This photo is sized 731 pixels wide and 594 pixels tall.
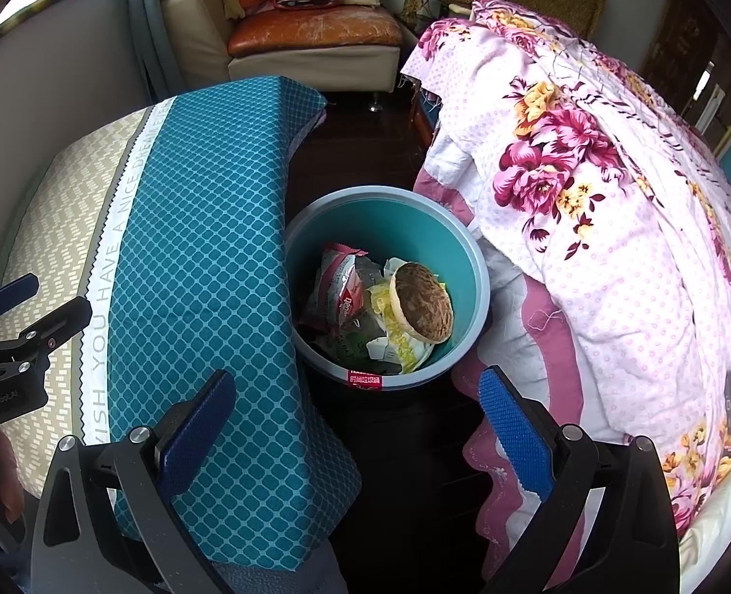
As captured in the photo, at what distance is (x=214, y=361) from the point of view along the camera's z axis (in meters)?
0.205

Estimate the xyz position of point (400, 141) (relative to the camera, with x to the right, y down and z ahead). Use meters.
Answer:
(0.146, -0.628, 1.091)

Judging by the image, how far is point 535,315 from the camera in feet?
1.054

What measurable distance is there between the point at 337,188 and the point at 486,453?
2.959ft

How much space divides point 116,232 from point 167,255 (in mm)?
100

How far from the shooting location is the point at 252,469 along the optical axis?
0.177 meters

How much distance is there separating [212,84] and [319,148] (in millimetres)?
522

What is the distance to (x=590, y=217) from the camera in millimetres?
239

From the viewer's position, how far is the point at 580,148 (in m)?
0.245

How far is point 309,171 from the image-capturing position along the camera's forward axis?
1005 millimetres

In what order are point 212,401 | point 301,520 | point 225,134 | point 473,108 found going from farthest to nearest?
1. point 473,108
2. point 225,134
3. point 301,520
4. point 212,401

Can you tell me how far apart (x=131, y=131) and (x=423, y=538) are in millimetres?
1051

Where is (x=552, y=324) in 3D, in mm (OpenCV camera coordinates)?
(224, 35, 307)

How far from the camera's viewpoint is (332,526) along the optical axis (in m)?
0.197

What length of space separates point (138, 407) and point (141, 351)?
0.162 ft

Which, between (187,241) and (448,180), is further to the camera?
(448,180)

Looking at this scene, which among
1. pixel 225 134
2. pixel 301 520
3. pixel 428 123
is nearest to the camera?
pixel 301 520

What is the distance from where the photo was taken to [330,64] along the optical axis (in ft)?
2.789

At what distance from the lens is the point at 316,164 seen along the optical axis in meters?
1.021

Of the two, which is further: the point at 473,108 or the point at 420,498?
the point at 420,498

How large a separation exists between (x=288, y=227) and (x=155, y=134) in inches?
11.18

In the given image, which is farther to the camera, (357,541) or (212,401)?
(357,541)

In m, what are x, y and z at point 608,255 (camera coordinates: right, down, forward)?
(0.241, -0.039, 0.222)
